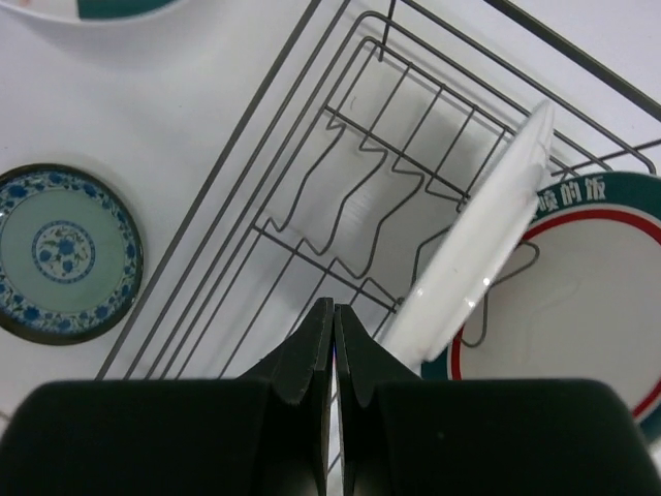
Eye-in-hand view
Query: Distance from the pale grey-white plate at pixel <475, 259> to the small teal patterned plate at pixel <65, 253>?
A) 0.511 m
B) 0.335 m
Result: B
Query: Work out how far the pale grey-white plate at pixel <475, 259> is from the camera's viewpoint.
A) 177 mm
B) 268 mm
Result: A
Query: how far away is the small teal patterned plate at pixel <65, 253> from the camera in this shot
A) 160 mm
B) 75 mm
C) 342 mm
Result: C
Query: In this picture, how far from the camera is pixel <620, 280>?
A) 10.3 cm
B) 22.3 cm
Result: B
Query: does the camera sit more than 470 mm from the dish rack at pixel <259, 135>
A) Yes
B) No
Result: B
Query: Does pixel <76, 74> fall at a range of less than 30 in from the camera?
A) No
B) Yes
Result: B
